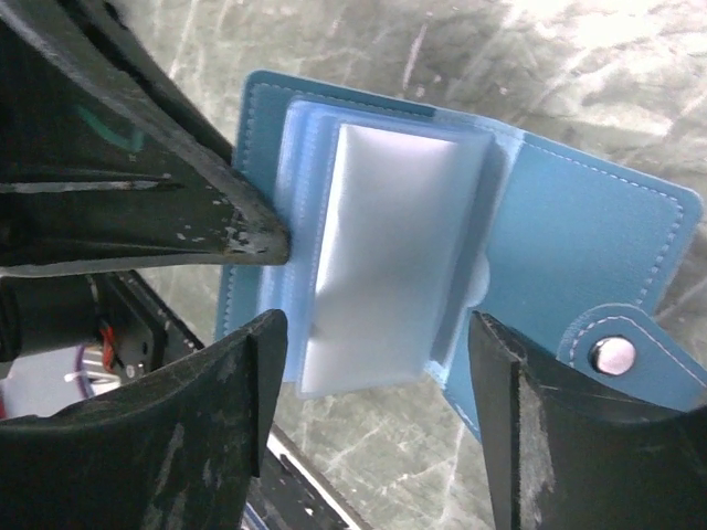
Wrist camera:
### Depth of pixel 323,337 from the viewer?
156mm

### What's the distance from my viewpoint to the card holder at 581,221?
123mm

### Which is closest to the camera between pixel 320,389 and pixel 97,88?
pixel 97,88

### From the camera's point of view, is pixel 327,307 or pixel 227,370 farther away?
pixel 327,307

